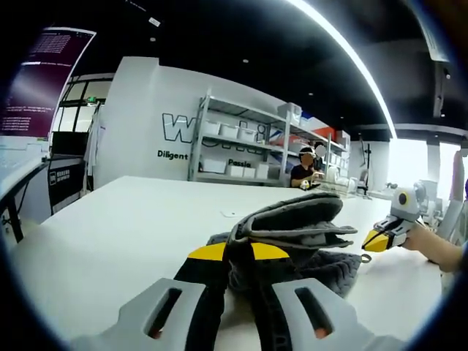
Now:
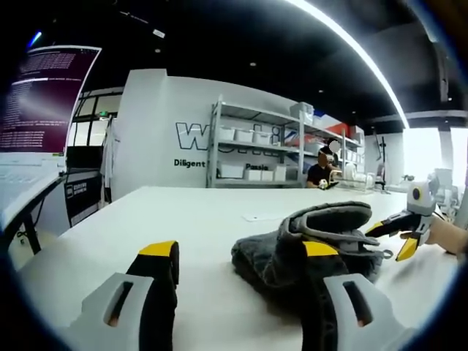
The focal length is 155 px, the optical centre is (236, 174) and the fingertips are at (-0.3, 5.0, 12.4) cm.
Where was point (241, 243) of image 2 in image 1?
[214, 240]
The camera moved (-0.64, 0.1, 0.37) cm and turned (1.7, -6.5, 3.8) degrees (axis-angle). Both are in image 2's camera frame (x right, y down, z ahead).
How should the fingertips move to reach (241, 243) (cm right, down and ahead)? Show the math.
Same point in image 1: (214, 240)
Lens distortion: small
Corrected for the turn = (214, 240) rotated by (-1.7, 6.5, -3.8) degrees = (236, 246)
Shift in x = 236 - 241 = -5 px, too small to triangulate
Depth by eye: about 20.1 cm
Right of the camera: about 0.7 cm
Down from the camera: about 9.6 cm
Offset = (right, down, depth) - fingertips = (0.7, 9.6, 20.1) - (-0.3, 5.0, 12.4) = (1.0, 4.6, 7.7) cm
Is that point where the fingertips would close? no
